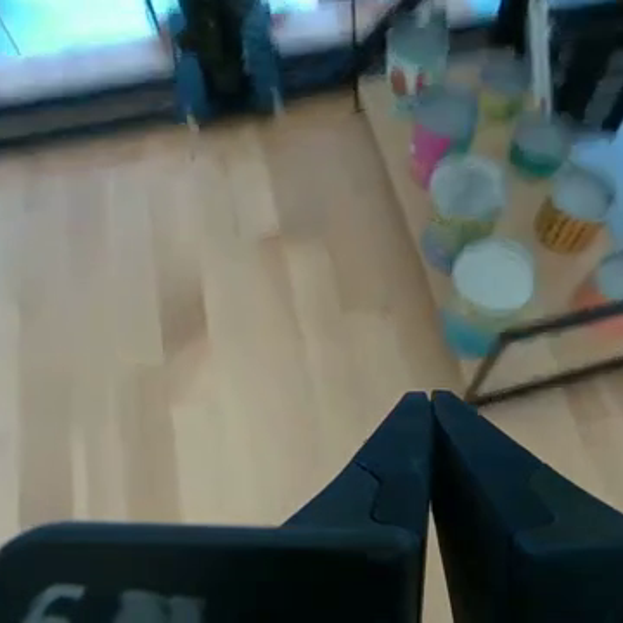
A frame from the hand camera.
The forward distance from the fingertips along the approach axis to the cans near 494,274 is 328mm.
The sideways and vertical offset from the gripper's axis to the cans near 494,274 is 85mm to the right and 63mm down.
